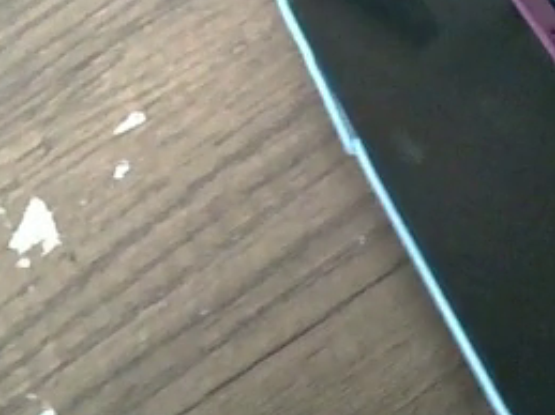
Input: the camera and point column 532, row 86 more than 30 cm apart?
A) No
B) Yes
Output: A) No
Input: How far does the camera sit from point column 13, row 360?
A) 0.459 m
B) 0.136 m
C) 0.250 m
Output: C) 0.250 m
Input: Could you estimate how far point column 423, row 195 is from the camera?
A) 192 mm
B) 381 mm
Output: A) 192 mm
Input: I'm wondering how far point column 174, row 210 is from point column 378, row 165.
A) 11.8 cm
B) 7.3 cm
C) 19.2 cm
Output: B) 7.3 cm
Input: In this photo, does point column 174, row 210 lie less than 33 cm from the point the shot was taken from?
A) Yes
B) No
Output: A) Yes
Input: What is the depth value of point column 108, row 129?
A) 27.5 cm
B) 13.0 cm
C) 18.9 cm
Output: A) 27.5 cm
